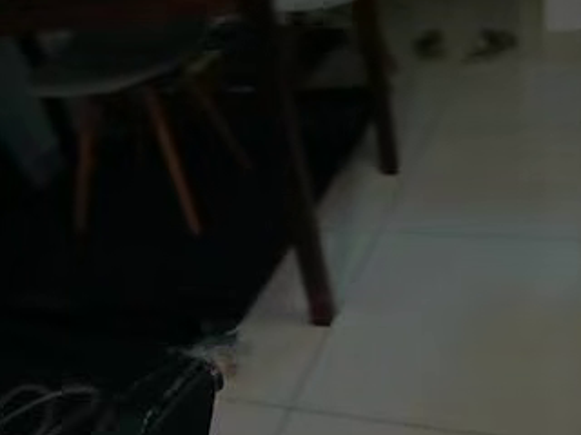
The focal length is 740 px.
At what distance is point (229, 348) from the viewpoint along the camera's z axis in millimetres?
1323

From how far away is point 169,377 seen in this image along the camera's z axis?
0.103m

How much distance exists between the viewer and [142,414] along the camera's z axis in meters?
0.090

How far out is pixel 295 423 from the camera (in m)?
1.210
